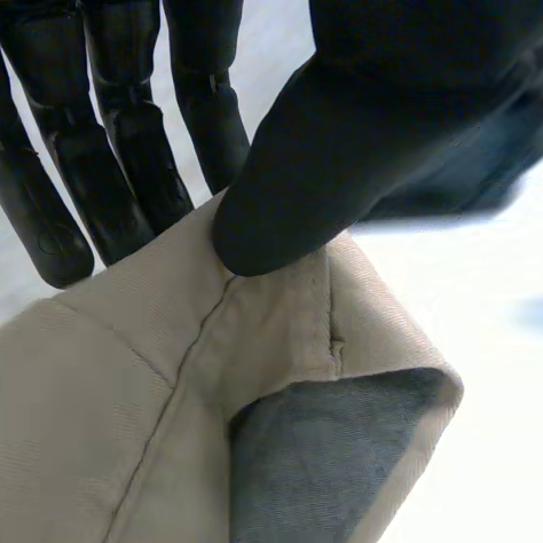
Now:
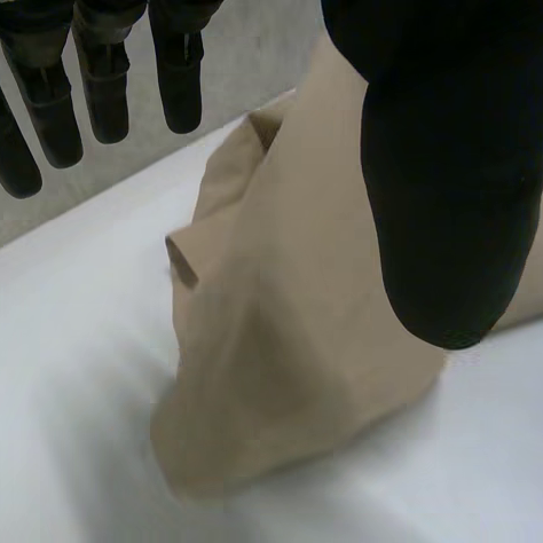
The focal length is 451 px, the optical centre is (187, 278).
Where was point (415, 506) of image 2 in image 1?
out of view
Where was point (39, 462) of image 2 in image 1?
out of view
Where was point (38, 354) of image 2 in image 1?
out of view
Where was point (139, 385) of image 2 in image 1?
out of view
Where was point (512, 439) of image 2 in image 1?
out of view
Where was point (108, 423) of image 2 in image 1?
out of view
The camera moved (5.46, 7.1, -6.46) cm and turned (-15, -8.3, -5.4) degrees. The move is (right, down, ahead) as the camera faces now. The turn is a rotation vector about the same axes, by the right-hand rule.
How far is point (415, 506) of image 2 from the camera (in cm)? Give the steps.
Match in image 1: out of view, so can't triangulate
Depth ≈ 18.5 cm
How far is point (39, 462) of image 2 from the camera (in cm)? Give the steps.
Match in image 1: out of view, so can't triangulate
Depth ≈ 28.3 cm
